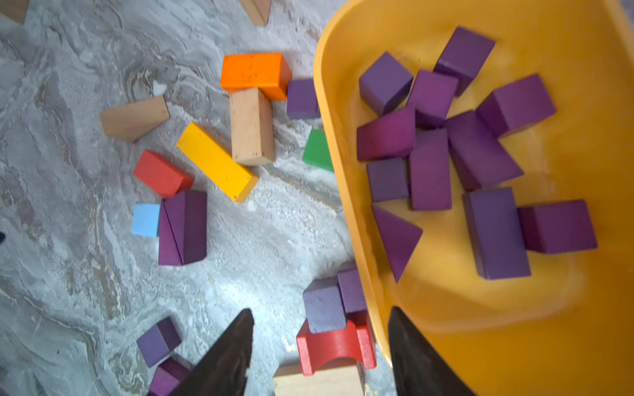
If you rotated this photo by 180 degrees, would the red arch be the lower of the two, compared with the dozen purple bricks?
no
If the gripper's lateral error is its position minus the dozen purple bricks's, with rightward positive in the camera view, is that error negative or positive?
negative
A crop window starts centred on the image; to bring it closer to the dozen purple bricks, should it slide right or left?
right
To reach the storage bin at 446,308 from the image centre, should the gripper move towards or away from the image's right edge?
towards
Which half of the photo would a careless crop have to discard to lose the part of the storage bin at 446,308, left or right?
right
